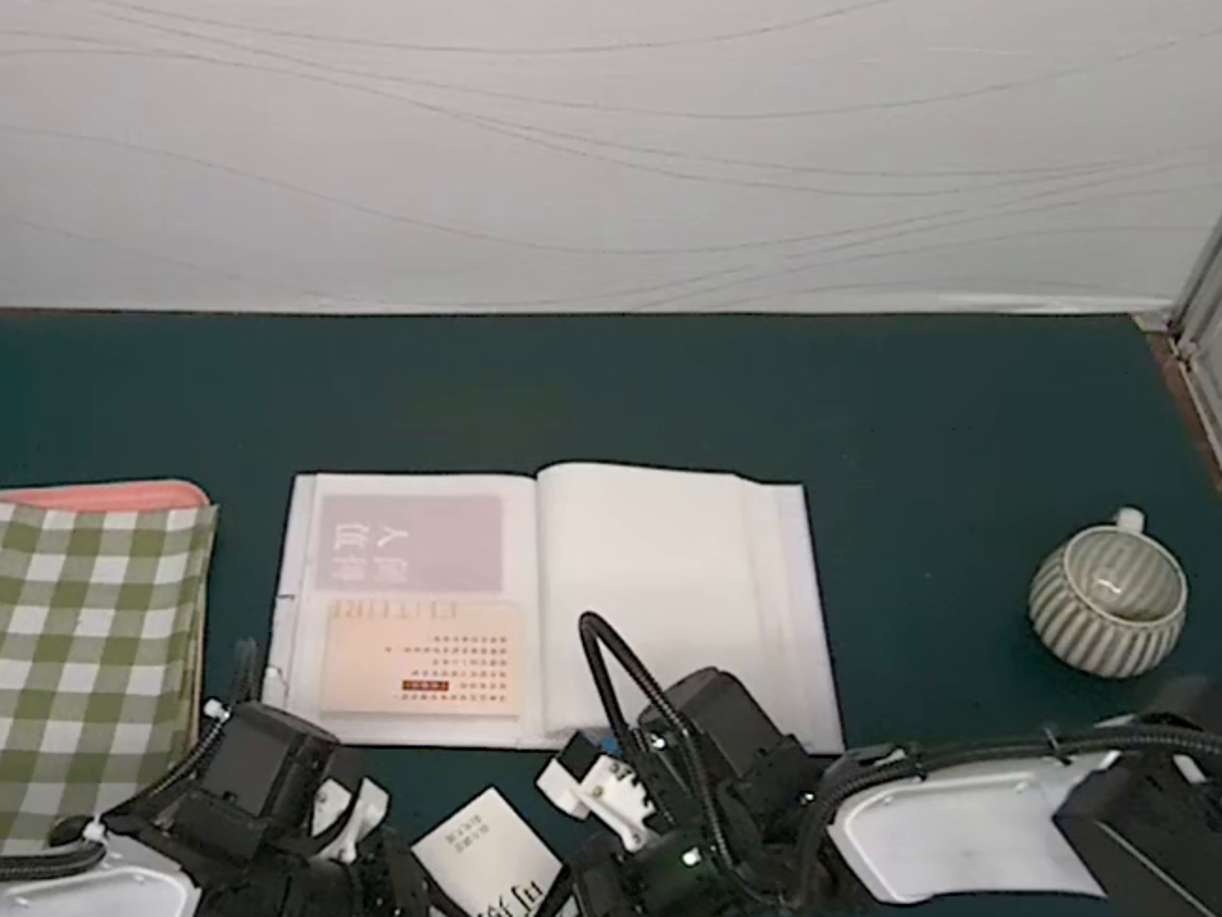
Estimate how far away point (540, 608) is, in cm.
103.8
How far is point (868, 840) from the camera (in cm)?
67.7
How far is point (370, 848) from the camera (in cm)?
81.5
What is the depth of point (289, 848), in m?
0.760
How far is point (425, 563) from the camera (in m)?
1.061
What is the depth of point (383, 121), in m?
1.101
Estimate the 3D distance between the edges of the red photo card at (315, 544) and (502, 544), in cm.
14.5
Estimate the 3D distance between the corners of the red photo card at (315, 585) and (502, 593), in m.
0.143
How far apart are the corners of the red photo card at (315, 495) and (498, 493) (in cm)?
14.6
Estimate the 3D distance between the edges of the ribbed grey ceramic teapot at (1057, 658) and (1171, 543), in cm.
12.4
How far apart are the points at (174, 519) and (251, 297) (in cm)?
25.6
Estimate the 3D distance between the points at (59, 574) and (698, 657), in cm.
48.9
